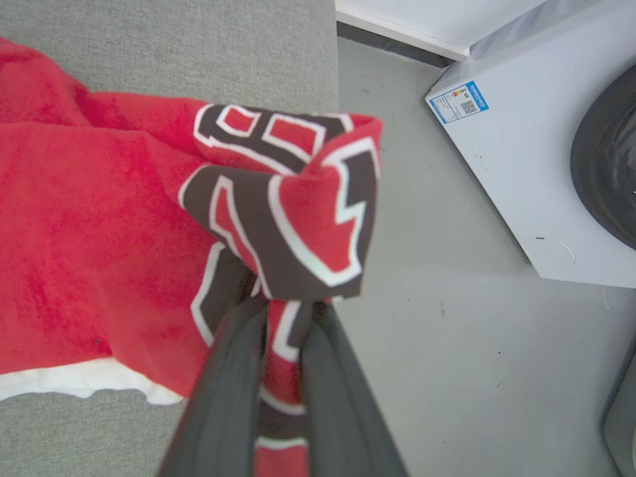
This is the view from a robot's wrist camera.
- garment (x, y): <52, 232>
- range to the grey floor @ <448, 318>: 31.3 inches
